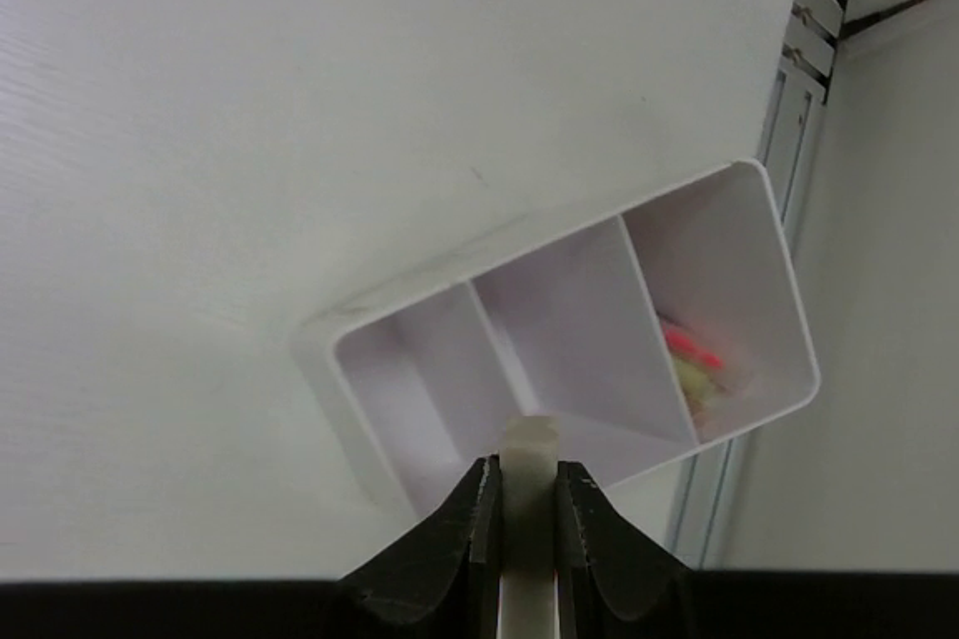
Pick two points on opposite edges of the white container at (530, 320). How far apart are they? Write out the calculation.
Physical span ≈ 19.3 cm
Opposite edges: (328, 416), (795, 289)
Apparent span = sqrt((795 - 328)^2 + (416 - 289)^2) = 484 px
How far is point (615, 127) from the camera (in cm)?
35.0
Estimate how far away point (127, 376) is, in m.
0.244
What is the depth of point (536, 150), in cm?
32.7
